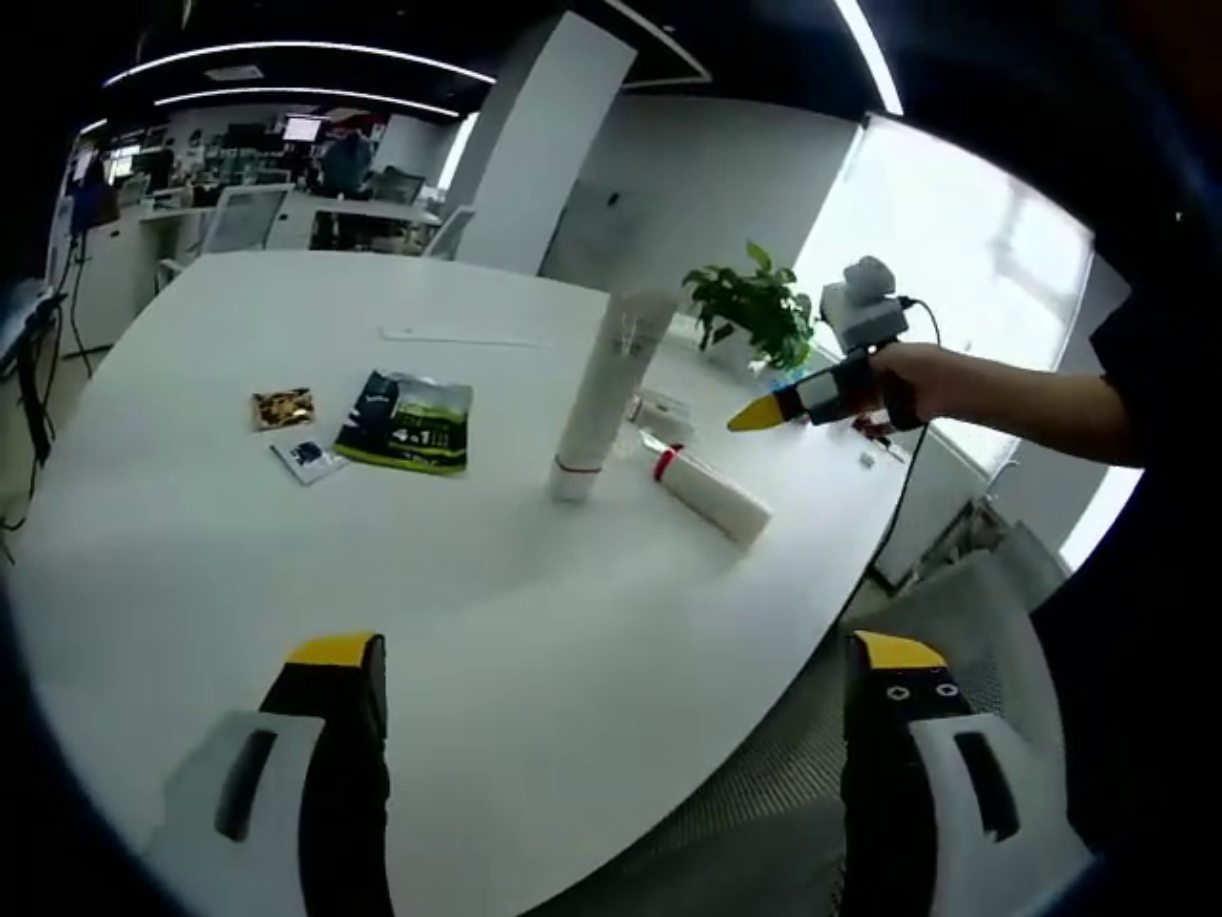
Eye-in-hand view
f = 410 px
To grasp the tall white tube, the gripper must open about 4.0 centimeters.
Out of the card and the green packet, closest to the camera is the card.
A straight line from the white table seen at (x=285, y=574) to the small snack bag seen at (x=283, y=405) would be 18.8 centimeters long.
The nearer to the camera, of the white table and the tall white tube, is the white table.
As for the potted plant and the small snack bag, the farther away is the potted plant.
